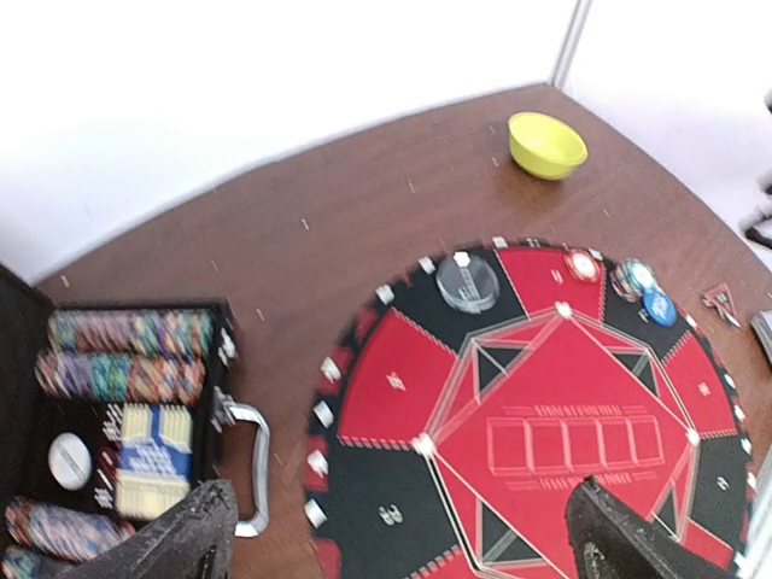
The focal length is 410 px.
Please estimate how far the red-edged chip at (580, 262) lies ahead of the gripper tips along its pointing axis.
I'd say 35.7 centimeters.
Where does the red-edged chip at (580, 262) sit, left or right, with respect to the gripper?
Confirmed: right.
